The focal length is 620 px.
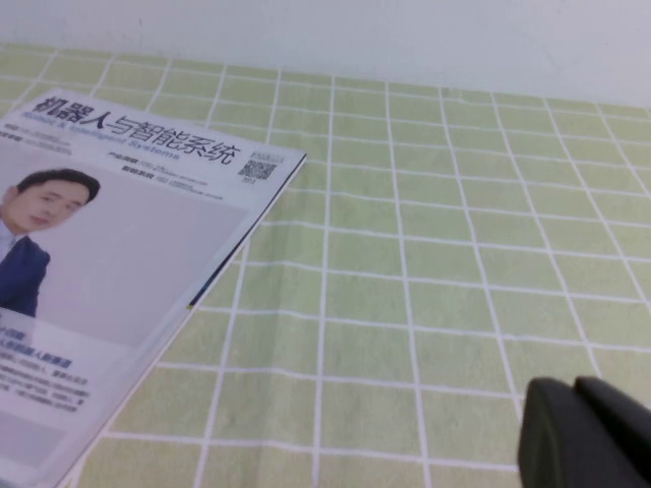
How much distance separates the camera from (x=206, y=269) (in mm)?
347

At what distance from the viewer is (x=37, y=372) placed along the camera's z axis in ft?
0.925

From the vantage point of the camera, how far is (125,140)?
43.8 cm

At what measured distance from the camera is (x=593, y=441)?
90 millimetres

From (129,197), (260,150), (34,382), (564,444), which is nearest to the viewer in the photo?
(564,444)

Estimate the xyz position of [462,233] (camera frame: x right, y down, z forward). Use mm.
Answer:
(91, -16, 404)

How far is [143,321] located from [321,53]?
328 mm

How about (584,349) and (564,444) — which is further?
(584,349)

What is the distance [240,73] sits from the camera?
0.543 metres

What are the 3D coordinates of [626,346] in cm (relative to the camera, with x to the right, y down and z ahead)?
(16.5, 4.8, 34.0)

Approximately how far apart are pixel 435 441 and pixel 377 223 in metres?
0.161

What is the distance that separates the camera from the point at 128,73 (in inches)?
20.47

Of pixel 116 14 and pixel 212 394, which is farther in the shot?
pixel 116 14

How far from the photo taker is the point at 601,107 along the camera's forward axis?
0.571 meters

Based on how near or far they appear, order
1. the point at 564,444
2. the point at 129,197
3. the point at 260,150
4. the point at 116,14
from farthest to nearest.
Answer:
the point at 116,14 → the point at 260,150 → the point at 129,197 → the point at 564,444

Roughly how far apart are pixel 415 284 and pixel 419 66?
27.0cm

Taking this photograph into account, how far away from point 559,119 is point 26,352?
45.9 centimetres

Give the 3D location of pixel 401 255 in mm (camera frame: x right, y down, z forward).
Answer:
(48, -1, 378)

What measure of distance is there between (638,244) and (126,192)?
337 mm

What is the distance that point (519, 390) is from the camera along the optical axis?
30.8 centimetres

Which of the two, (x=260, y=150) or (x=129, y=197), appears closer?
(x=129, y=197)

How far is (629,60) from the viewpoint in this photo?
0.543 meters

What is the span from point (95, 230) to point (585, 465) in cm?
32.7
